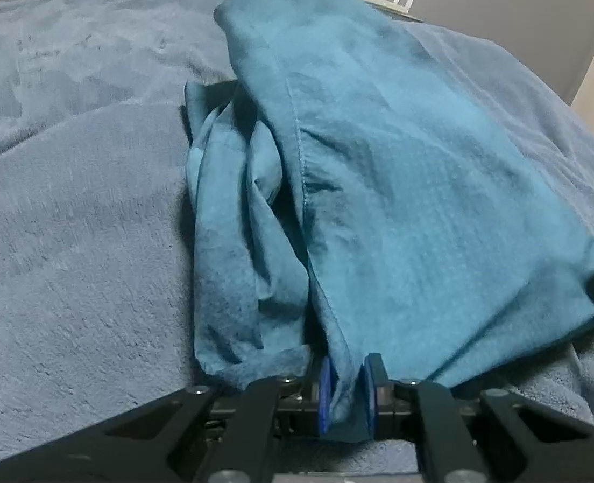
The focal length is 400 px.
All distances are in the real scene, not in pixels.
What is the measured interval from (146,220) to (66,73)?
222 millimetres

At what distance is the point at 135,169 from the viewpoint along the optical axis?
257 mm

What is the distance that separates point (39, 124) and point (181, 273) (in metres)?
0.179

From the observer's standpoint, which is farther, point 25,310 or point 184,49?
point 184,49

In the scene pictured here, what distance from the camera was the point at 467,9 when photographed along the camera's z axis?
165.1cm

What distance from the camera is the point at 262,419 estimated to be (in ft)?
0.254

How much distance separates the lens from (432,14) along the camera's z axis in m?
1.672

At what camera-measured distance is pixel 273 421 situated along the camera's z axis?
0.258 feet

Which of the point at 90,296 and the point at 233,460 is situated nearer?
the point at 233,460

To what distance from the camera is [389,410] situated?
9.2cm

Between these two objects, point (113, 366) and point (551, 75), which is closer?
point (113, 366)

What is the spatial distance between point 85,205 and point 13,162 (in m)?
0.075

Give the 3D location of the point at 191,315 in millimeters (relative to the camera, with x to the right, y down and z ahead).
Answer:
(-55, 37, 201)

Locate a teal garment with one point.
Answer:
(390, 188)

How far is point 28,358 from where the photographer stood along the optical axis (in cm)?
15.1

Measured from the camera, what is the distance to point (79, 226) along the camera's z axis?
21.2cm

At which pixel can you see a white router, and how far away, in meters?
(390, 5), 1.643 meters

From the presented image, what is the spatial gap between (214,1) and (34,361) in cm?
75.7

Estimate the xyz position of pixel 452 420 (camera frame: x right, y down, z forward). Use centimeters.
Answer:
(3.1, 3.7, 7.2)

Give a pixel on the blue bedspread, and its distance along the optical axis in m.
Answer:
[41,231], 0.201 m
